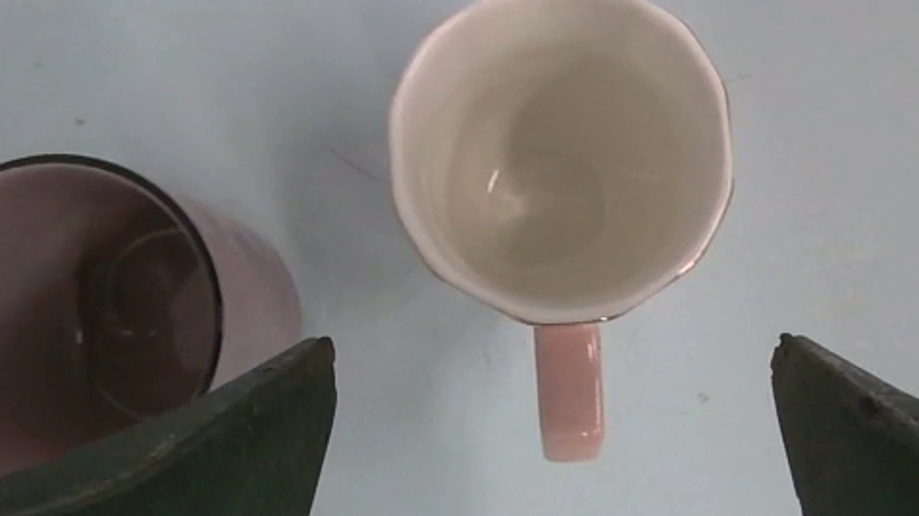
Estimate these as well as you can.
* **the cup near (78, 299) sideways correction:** left 16.7 cm
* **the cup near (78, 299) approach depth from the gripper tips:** 7.5 cm
